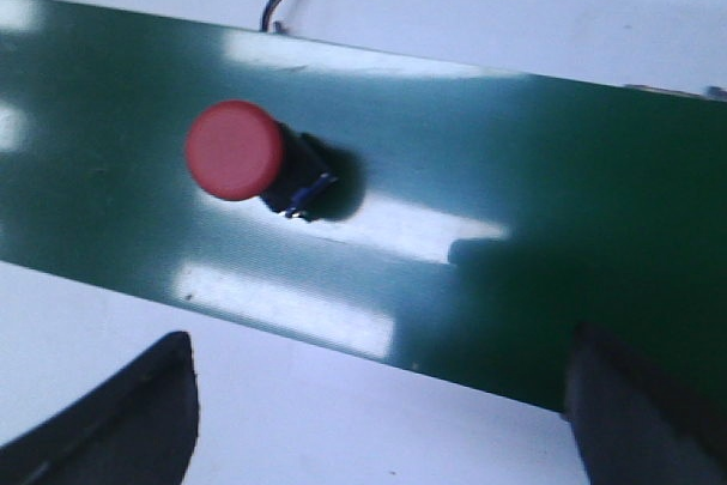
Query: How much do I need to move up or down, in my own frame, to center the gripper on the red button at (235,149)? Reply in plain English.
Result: A correction of 17 mm up.
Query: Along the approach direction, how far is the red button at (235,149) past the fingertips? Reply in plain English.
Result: Around 113 mm to go.
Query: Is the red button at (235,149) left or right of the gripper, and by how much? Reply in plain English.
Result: Best guess: 57 mm to the left.
